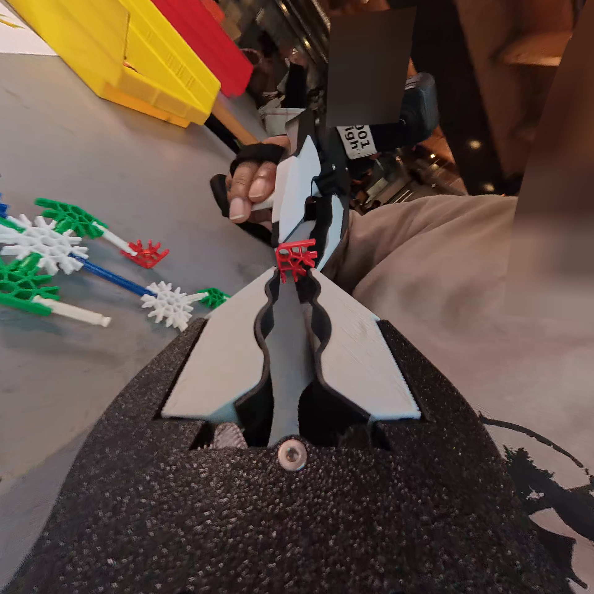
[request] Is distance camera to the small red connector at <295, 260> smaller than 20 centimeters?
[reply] yes
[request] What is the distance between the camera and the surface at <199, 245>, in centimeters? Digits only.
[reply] 28
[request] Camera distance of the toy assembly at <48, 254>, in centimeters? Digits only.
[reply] 14
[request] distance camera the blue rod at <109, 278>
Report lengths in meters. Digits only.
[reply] 0.16
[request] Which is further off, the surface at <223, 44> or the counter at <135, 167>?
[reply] surface at <223, 44>
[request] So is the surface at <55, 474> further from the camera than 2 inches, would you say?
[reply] yes
